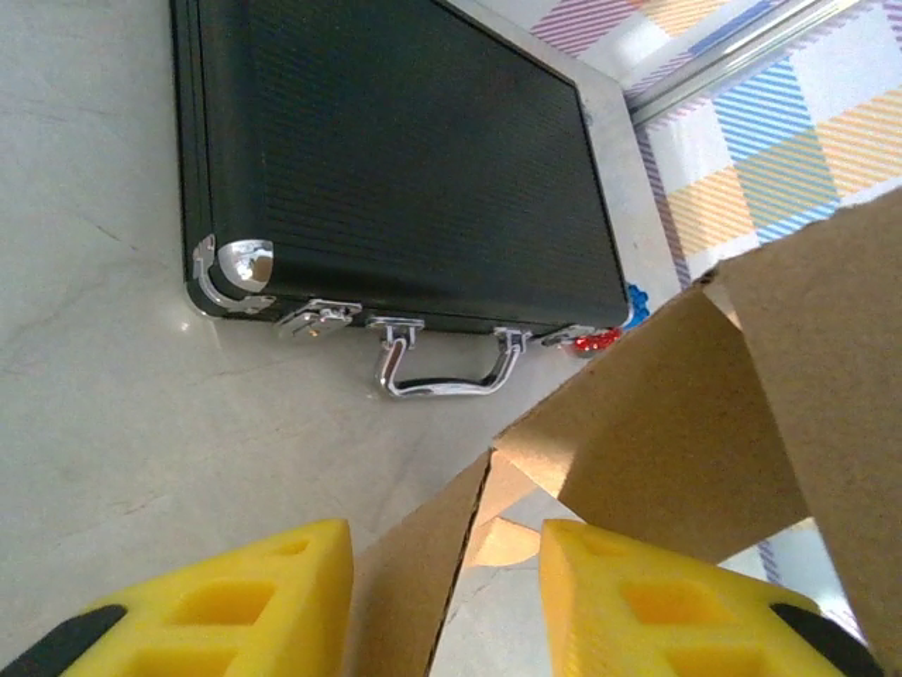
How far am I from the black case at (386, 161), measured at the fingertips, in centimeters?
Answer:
That's about 21.4cm.
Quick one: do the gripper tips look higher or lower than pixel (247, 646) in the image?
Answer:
In the image, the gripper tips appear higher than pixel (247, 646).
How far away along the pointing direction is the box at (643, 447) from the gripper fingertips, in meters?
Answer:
The box at (643, 447): 0.007m.
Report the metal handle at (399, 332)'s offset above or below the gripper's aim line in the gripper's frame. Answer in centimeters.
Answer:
Shift 5.2cm down.
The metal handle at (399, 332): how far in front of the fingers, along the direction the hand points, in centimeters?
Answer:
Something like 19.6cm.
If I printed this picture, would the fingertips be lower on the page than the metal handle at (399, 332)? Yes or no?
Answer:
Yes.
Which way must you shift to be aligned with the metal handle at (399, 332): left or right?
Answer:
That's left.
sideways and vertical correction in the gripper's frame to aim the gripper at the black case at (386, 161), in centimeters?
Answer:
Go 2.7cm left and 3.3cm up.
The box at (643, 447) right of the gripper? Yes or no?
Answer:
yes
